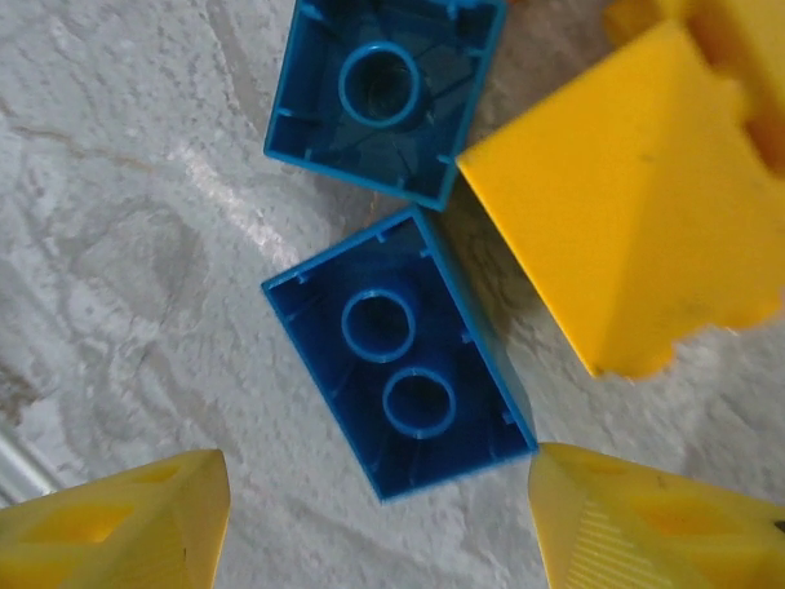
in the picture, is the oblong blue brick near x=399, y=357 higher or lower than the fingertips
higher

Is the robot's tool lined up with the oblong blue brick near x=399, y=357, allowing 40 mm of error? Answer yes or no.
yes

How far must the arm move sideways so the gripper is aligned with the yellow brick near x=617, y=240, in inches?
right: 1.3

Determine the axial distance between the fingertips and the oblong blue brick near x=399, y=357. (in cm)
1.0

